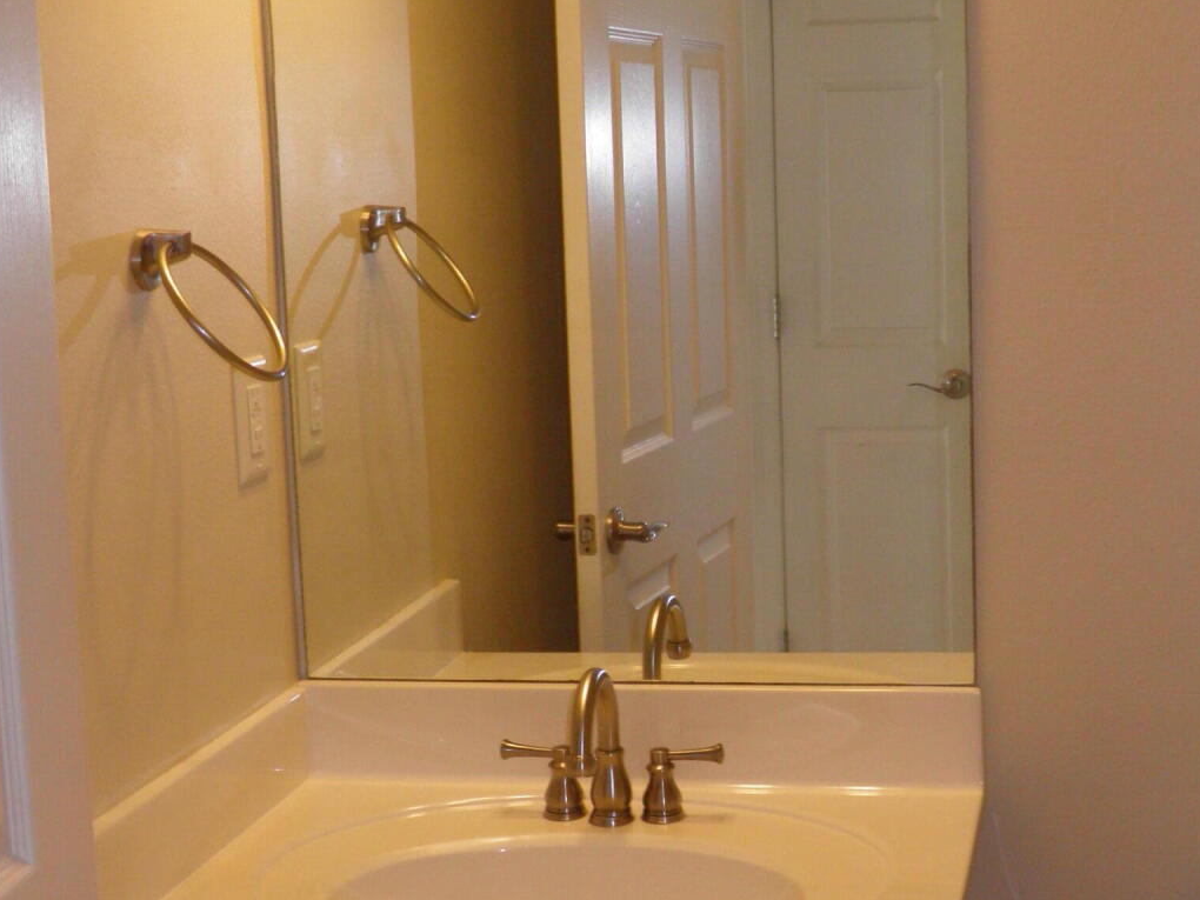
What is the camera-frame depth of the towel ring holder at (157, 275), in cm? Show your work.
Edge pixels: (131, 242), (286, 372)
Real span parallel to the image plane ≈ 17.8 cm
Apparent span = √((286 - 131)² + (372 - 242)²) = 202 px
Focal length ≈ 2040 px
Distance from the camera = focal length · real span / apparent span = 2040 · 17.8 / 202 = 179.8 cm
